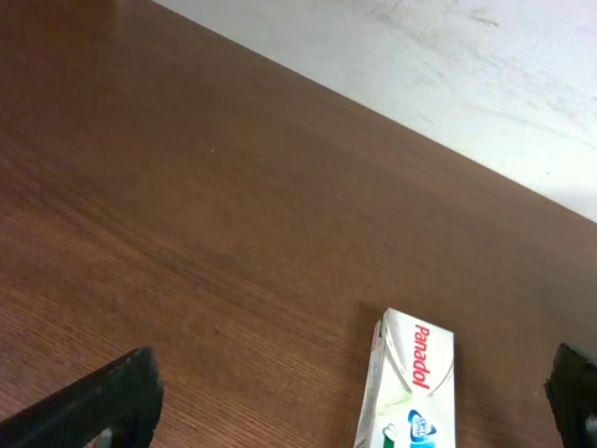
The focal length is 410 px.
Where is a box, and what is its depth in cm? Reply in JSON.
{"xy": [406, 418], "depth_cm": 22.3}
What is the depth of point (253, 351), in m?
0.25
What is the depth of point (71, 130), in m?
0.34
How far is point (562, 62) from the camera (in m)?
0.50
